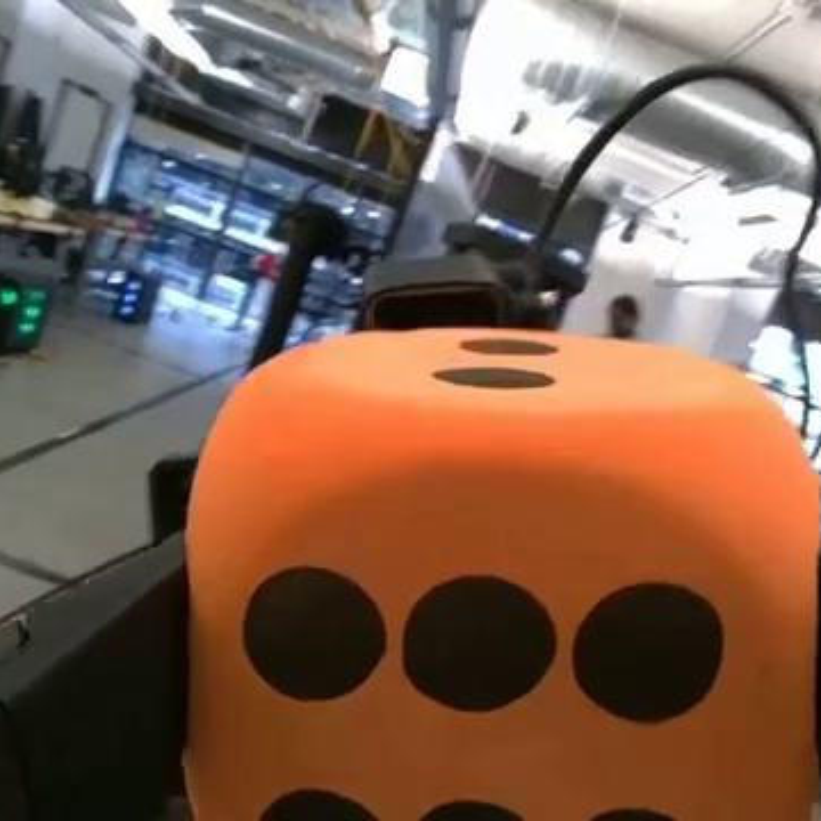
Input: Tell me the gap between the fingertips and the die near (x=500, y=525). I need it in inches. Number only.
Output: 1.3
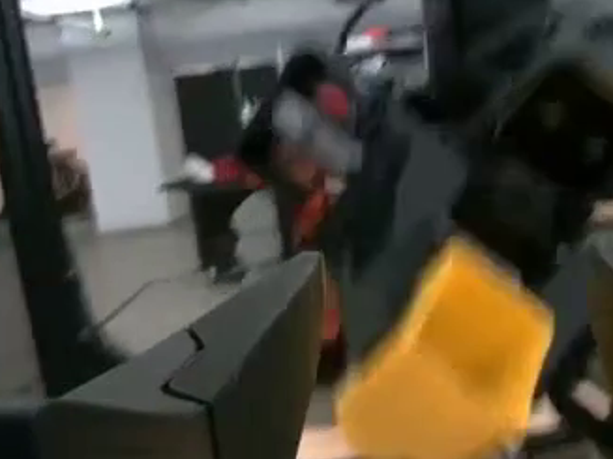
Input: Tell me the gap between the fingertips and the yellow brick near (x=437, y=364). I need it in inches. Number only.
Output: 0.9
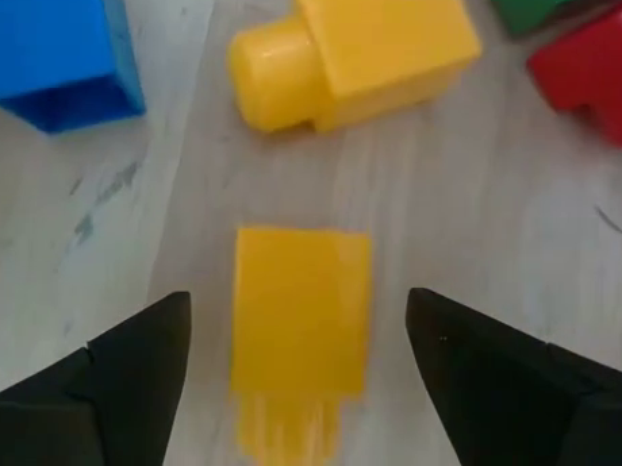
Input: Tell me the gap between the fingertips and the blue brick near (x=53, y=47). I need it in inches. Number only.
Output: 3.3
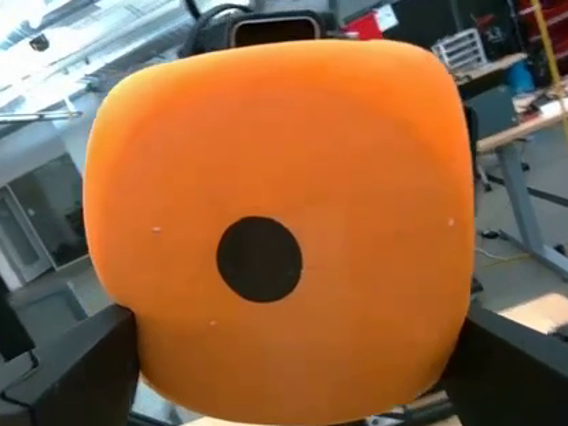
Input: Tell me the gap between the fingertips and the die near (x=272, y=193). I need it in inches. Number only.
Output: 1.5
